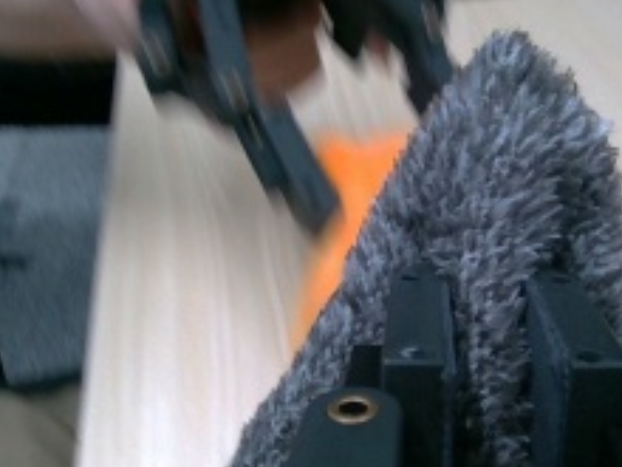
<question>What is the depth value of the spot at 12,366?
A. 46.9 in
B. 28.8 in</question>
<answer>A. 46.9 in</answer>
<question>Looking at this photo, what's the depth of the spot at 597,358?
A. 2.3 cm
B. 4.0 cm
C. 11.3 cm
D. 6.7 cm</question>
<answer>D. 6.7 cm</answer>
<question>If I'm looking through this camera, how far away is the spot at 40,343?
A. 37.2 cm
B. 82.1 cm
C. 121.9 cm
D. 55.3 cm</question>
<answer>C. 121.9 cm</answer>
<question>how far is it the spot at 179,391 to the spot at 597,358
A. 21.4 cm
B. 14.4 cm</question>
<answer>A. 21.4 cm</answer>
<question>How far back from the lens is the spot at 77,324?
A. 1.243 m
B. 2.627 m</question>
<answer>A. 1.243 m</answer>
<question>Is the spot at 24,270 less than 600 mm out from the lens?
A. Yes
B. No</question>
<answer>B. No</answer>
